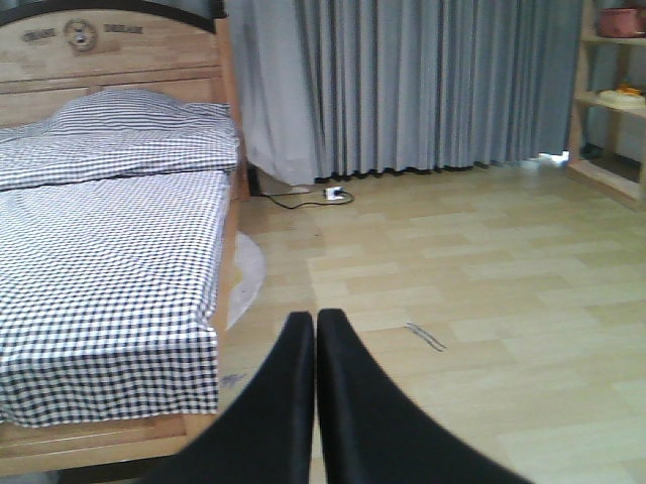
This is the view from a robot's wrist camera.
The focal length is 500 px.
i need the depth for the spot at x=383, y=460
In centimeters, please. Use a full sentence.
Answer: The distance from the camera to the spot at x=383, y=460 is 6.9 cm.
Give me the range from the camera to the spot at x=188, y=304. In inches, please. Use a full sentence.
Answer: In camera coordinates, the spot at x=188, y=304 has a depth of 37.3 in.
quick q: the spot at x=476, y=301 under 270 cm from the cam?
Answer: yes
